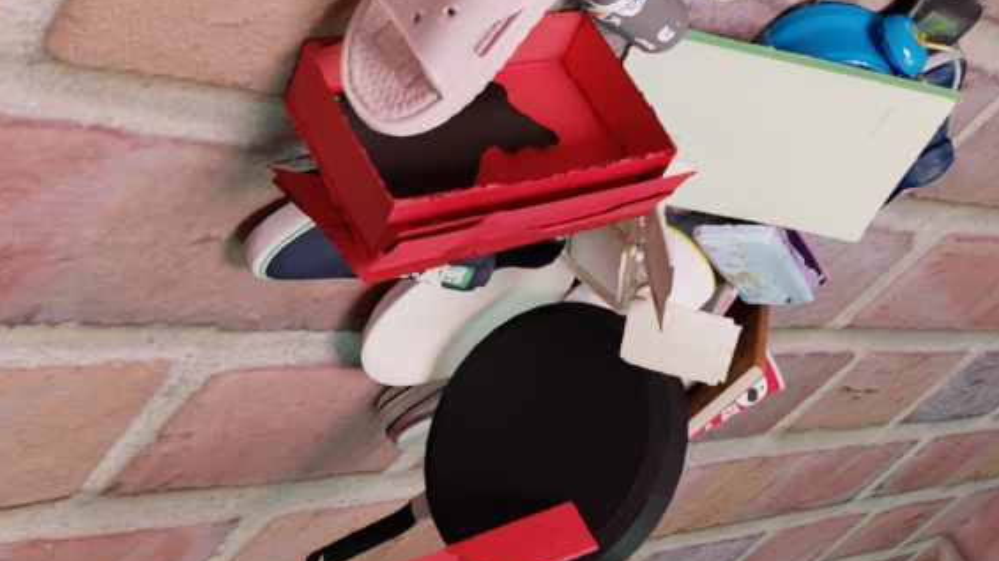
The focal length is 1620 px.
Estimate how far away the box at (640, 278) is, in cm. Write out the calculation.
Opposite edges: (611, 223), (712, 386)
Physical size across the line of sight ≈ 13.4 cm
Size in pixels = √((712 − 611)² + (386 − 223)²) = 192 px
Depth = focal length × physical size / size in pixels = 1620 × 13.4 / 192 = 113.1 cm
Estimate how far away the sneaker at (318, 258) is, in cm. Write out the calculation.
Opposite edges: (244, 239), (559, 256)
Physical size across the line of sight ≈ 21.7 cm
Size in pixels = √((559 − 244)² + (256 − 239)²) = 315 px
Depth = focal length × physical size / size in pixels = 1620 × 21.7 / 315 = 111.6 cm
